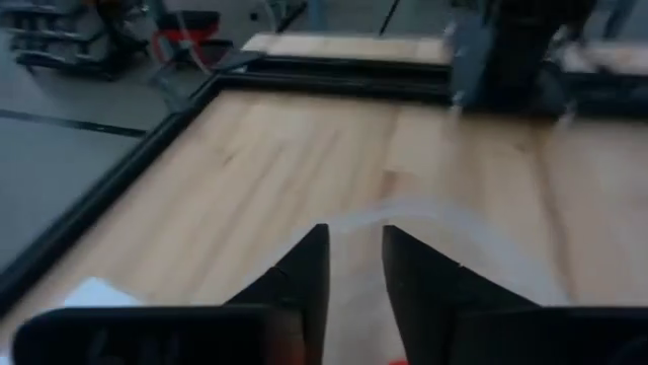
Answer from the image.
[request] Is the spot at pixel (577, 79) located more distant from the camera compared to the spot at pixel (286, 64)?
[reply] no
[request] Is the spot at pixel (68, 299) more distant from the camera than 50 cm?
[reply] no
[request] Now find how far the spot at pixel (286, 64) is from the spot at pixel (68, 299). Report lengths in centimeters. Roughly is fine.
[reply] 36
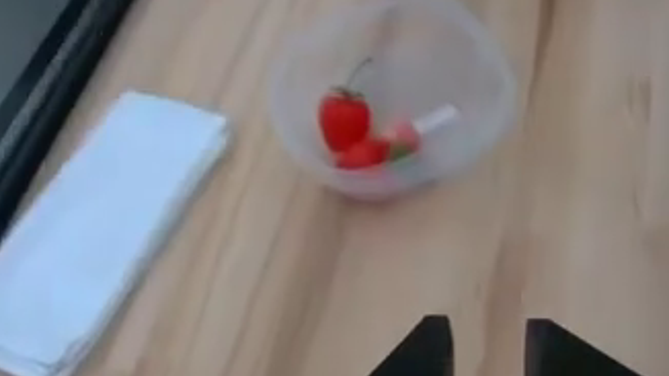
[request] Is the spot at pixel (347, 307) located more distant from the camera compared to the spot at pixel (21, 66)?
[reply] no
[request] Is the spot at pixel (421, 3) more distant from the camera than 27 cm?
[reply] yes
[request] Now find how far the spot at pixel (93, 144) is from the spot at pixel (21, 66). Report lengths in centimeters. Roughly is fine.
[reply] 159
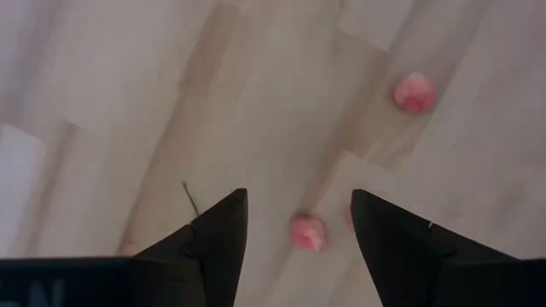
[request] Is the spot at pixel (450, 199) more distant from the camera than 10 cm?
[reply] yes
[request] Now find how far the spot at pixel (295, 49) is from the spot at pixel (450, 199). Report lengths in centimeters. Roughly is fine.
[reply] 17
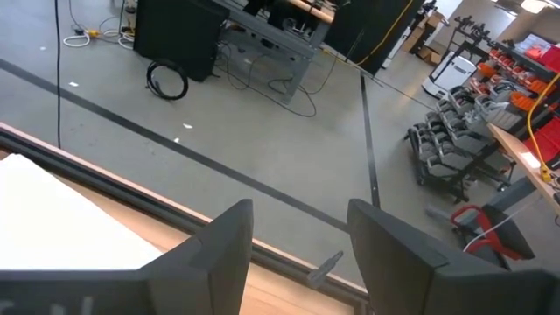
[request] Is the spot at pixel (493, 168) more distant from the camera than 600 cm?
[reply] no
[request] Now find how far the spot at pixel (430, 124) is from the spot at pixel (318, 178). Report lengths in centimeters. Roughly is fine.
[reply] 162
